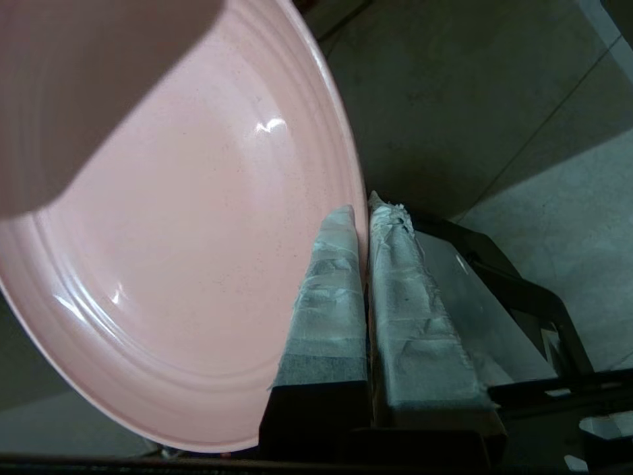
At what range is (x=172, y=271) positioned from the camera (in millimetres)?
195

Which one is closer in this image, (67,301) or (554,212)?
(67,301)

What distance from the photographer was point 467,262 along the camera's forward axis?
0.465 m

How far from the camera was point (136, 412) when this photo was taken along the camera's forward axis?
0.592 feet

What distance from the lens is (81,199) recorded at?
19.7cm

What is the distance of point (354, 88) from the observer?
686 millimetres

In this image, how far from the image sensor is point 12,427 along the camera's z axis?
90.4 cm

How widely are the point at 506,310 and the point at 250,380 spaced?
0.379 metres

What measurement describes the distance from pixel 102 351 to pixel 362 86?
1.946 feet

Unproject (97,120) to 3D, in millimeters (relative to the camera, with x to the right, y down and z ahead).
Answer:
(-95, -51, 186)

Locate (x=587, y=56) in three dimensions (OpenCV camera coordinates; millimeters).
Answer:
(361, -240, 544)

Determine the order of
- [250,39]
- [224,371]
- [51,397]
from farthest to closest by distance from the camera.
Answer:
[51,397]
[224,371]
[250,39]

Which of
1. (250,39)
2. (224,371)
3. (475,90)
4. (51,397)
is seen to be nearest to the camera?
(250,39)

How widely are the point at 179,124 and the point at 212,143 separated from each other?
0.017 m

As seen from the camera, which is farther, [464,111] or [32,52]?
[464,111]

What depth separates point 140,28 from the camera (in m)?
0.163

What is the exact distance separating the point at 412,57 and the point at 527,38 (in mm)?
160

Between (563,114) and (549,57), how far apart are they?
8.0 cm

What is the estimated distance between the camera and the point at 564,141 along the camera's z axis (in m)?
0.586

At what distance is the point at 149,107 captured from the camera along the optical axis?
0.179 metres

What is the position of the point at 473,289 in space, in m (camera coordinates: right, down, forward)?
(0.175, 0.059, 0.465)

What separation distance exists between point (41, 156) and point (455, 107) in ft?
1.891

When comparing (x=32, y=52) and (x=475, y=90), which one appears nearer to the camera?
(x=32, y=52)
